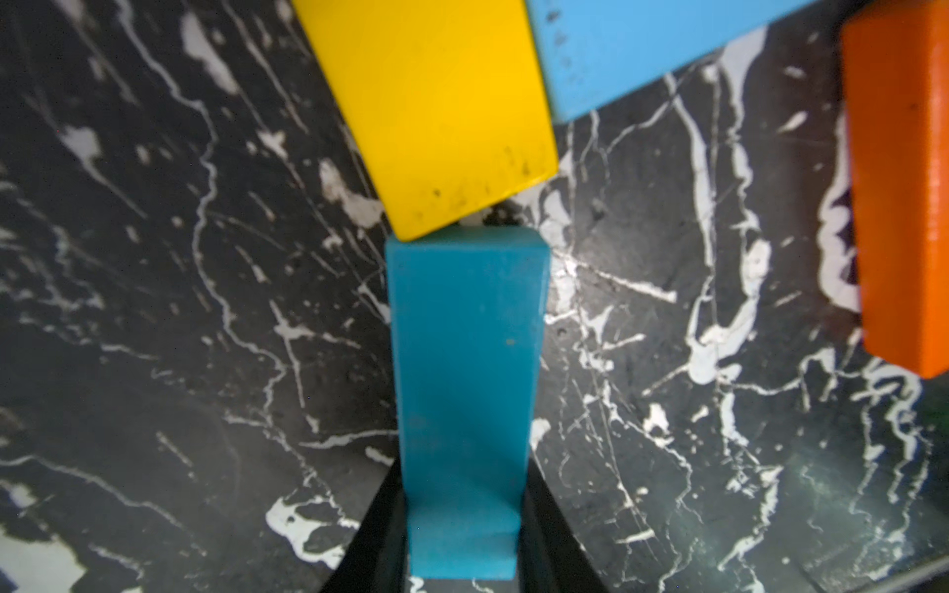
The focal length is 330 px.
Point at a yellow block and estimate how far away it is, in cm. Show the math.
Position in the image: (430, 66)
Edge pixels: (347, 123), (532, 40)
Size in pixels = sqrt((532 - 347)^2 + (123 - 40)^2) = 203 px
Actual size ≈ 2.8 cm
Depth = focal length * actual size / size in pixels = 330 * 2.8 / 203 = 4.6 cm
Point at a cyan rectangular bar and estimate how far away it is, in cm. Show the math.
Position in the image: (459, 386)
Edge pixels: (397, 402), (533, 402)
Size in pixels = 533 - 397 = 136 px
Actual size ≈ 2.8 cm
Depth = focal length * actual size / size in pixels = 330 * 2.8 / 136 = 6.8 cm
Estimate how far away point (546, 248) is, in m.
0.058
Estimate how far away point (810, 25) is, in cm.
6.3
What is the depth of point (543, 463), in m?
0.100
